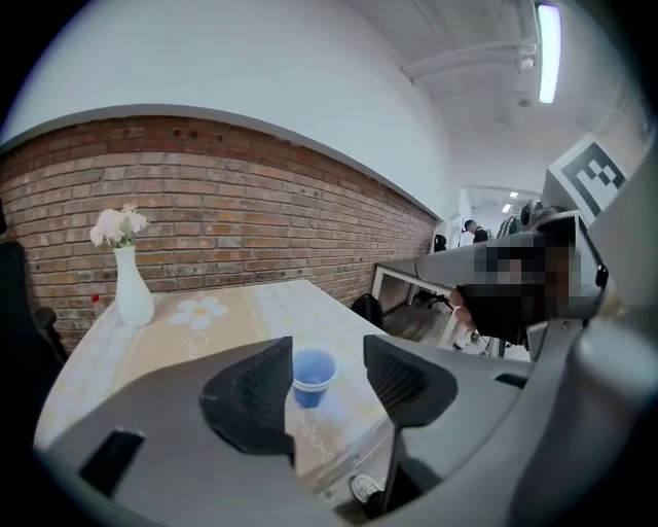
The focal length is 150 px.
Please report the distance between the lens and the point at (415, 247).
198.0 cm

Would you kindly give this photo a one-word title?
Tabletop

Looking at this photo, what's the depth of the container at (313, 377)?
22.6 cm

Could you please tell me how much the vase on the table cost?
Sorry, the photo can't show that.

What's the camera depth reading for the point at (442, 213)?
212.3 cm

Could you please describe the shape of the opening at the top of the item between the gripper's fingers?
The opening is round.

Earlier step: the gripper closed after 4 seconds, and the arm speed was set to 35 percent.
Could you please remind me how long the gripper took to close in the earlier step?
The gripper closed after 4 seconds.

